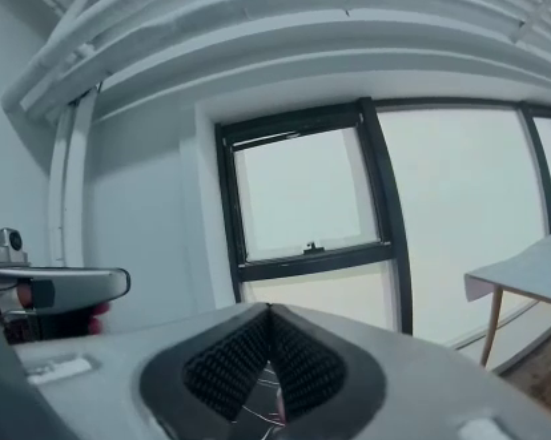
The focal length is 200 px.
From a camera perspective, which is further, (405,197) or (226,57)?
(405,197)

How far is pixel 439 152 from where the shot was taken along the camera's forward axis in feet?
3.535

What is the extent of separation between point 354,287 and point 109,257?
4.527ft

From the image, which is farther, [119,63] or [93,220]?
[93,220]

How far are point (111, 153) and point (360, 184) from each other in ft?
4.869

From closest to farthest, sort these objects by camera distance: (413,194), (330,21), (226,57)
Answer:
(330,21)
(226,57)
(413,194)

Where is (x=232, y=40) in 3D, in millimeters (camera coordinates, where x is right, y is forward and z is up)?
(-212, 760, 881)

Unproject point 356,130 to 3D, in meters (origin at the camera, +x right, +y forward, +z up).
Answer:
(0.502, 1.126, 0.545)

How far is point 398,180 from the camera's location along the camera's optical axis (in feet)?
3.598

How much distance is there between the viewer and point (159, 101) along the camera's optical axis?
909 millimetres

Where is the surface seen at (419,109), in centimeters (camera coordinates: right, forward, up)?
(100.3, 109.6, 74.0)

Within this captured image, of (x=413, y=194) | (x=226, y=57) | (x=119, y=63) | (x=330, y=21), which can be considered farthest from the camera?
(x=413, y=194)

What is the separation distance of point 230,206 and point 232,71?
744 mm

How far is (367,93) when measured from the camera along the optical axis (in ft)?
3.307

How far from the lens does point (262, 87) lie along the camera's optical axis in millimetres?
857

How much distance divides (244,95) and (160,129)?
0.475 meters

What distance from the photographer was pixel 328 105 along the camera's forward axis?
3.643 feet

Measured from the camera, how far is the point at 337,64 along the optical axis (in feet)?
2.696

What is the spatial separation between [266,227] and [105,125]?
121.3 centimetres

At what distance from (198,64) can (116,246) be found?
42.37 inches

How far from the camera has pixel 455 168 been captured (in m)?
1.063

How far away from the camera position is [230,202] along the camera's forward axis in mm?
1127

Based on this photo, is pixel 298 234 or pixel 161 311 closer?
pixel 161 311
